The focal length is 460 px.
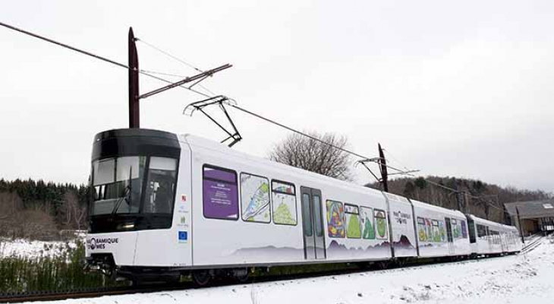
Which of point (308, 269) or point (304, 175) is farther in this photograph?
point (308, 269)

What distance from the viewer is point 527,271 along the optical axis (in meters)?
19.5

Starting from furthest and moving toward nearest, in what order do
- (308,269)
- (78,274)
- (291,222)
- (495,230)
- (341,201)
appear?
1. (495,230)
2. (308,269)
3. (341,201)
4. (291,222)
5. (78,274)

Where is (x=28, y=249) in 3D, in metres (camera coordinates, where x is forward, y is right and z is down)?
(13.15, -7.10, 2.79)

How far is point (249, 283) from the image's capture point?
1058 centimetres

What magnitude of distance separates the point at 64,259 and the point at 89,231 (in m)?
1.53

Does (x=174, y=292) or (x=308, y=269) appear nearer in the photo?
(x=174, y=292)

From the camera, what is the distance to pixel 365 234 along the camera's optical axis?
16.5 metres

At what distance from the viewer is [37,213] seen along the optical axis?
5119 cm

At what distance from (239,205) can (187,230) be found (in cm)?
174

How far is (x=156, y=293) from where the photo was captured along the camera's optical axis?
7.60 meters

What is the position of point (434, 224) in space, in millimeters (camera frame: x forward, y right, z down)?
(24172, 8268, 3805)

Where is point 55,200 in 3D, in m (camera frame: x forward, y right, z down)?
(69.75, -33.52, 7.30)

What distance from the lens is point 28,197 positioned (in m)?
65.9

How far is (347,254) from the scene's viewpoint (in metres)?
15.0

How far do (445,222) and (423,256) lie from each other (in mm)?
4700

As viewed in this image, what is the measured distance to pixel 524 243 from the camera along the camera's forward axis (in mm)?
62625

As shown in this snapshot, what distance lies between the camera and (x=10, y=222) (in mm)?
33281

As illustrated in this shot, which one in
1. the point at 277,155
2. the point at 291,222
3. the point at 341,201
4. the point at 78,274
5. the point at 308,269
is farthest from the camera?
the point at 277,155

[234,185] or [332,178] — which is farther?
[332,178]

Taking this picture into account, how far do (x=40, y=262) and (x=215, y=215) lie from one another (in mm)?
3566

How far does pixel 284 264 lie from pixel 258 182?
2328 millimetres

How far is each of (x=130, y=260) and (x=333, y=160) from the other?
33.0 meters
